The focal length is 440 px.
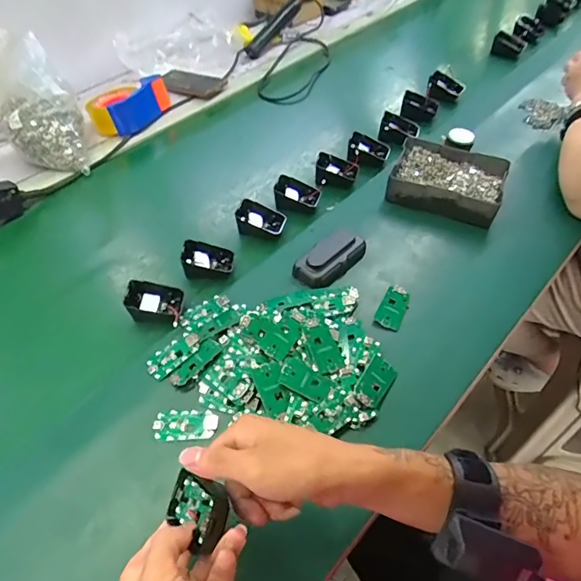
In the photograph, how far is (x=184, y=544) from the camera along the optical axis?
0.302 m

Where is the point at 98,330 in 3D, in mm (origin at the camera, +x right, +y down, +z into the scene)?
(-407, 86, 927)

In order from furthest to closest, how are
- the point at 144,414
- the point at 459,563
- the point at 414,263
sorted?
1. the point at 414,263
2. the point at 144,414
3. the point at 459,563

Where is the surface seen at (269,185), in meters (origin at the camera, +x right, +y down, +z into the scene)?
(-0.035, -0.172, 0.727)

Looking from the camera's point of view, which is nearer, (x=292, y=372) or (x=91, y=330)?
(x=292, y=372)

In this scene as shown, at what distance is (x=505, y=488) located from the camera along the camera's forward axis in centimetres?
33.5

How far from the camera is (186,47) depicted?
1.035 metres

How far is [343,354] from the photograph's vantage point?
50.8 cm

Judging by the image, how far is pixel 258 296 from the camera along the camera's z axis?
0.591 metres

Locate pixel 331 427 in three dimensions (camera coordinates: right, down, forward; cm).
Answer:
(4.1, 13.8, 44.9)

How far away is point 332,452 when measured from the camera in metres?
0.315

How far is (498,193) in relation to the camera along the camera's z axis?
654 mm

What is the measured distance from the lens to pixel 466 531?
0.299 m

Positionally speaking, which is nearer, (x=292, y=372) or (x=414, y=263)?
(x=292, y=372)

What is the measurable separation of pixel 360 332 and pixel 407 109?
532 mm

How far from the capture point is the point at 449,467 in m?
0.333

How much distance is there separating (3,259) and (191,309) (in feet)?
1.431

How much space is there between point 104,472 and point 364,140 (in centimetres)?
62.8

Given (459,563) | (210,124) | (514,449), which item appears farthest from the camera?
(514,449)

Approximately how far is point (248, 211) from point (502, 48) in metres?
0.826

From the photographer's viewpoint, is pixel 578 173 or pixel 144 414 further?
pixel 578 173

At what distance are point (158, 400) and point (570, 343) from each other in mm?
857

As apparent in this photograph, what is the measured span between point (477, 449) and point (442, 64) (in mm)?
1068
